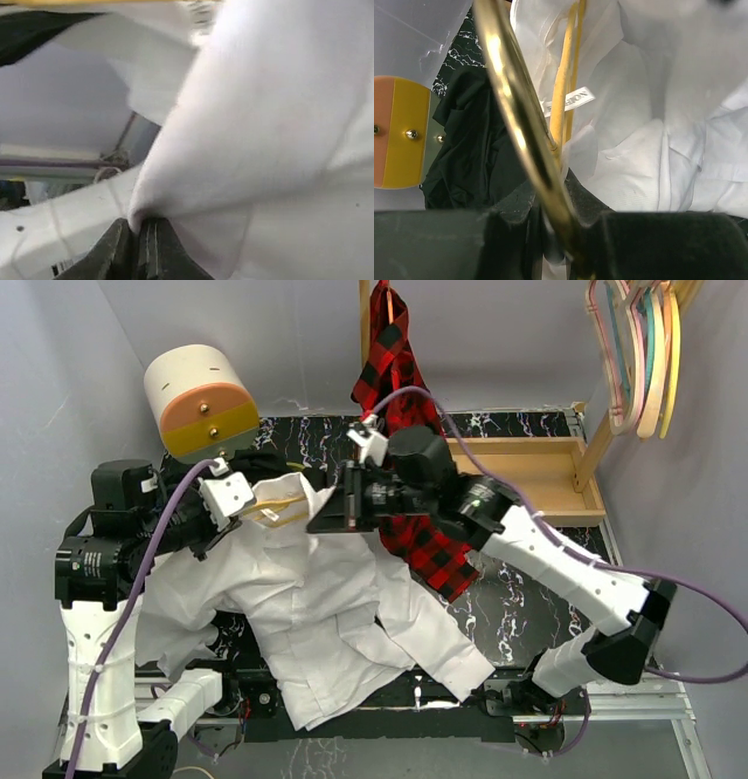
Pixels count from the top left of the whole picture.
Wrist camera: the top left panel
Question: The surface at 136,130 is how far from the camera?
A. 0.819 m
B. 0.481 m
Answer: A

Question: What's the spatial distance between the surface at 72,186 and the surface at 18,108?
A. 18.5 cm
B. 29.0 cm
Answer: B

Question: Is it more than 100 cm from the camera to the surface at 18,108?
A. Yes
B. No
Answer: B

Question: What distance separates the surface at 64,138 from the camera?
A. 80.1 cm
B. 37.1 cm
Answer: A

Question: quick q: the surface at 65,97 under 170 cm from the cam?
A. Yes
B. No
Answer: A

